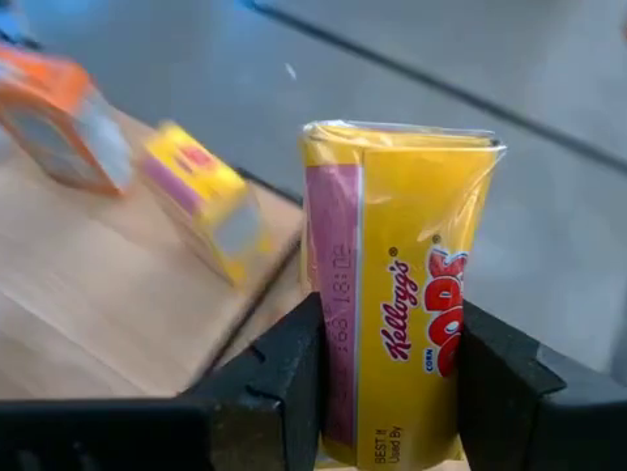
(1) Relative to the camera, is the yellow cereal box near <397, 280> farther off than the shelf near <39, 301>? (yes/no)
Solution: no
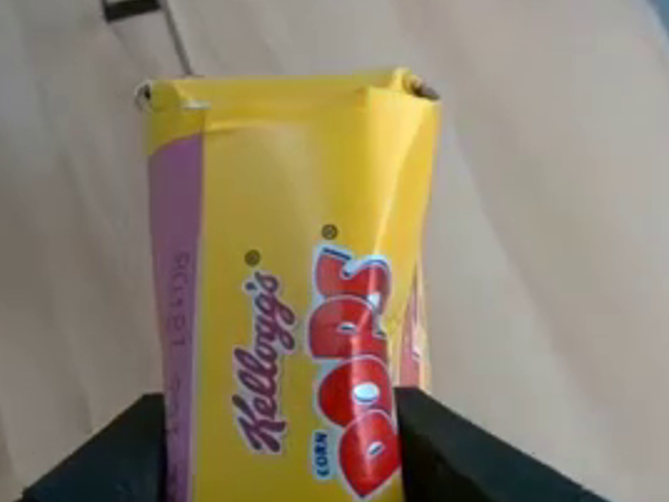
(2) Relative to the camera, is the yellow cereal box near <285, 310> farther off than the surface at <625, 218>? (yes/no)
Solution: no
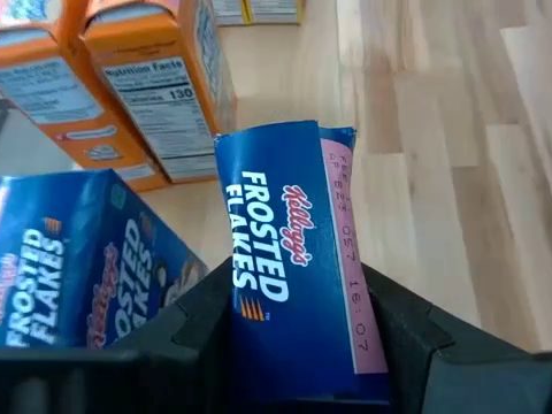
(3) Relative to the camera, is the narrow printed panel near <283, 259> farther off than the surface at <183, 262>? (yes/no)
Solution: no
